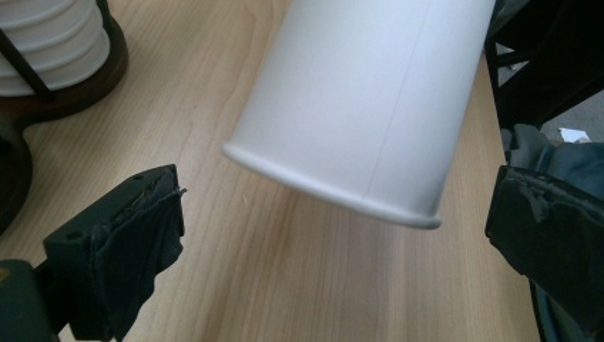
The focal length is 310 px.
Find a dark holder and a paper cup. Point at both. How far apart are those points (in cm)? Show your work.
Dark holder: at (26, 110), depth: about 17.2 cm
Paper cup: at (346, 131), depth: about 7.9 cm
Difference across the image: about 16.8 cm
Depth difference = 17.2 - 7.9 = 9.3 cm
Distance = sqrt(difference across the image^2 + depth difference^2) = sqrt(16.8^2 + 9.3^2) = 19.2 cm
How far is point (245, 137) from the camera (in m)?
0.091
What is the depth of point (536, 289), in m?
0.212
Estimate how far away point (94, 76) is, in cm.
19.2
